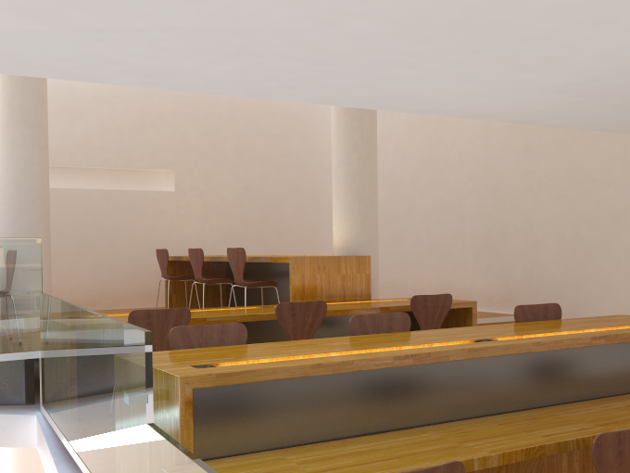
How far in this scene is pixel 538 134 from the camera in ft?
25.4

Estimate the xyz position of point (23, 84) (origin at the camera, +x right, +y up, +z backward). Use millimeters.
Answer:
(-2535, 1318, -7444)

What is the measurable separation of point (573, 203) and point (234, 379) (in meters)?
5.12

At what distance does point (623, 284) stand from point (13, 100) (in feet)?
18.1

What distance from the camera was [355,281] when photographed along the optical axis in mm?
6977

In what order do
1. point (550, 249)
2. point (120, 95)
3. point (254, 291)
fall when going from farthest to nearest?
1. point (120, 95)
2. point (254, 291)
3. point (550, 249)

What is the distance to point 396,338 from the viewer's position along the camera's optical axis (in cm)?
401

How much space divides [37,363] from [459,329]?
172 inches

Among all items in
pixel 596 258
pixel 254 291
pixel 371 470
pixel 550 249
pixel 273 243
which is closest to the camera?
pixel 371 470

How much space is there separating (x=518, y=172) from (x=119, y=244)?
466 cm

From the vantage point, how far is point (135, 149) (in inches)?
387

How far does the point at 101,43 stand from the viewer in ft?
2.51

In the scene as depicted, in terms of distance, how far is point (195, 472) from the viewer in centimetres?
232

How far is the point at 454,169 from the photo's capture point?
8865mm

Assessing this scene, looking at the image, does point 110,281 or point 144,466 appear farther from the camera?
point 110,281

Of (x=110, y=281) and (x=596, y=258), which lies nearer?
(x=596, y=258)

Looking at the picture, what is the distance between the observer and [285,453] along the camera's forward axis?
9.97 ft

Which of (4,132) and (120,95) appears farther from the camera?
(120,95)

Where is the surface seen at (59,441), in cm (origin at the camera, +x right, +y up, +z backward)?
(-157, -127, -516)

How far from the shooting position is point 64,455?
4.91 metres

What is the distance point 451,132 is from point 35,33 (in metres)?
8.41

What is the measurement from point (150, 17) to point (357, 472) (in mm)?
2297

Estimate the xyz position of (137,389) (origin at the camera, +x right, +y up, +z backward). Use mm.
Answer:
(-635, -552, -2986)
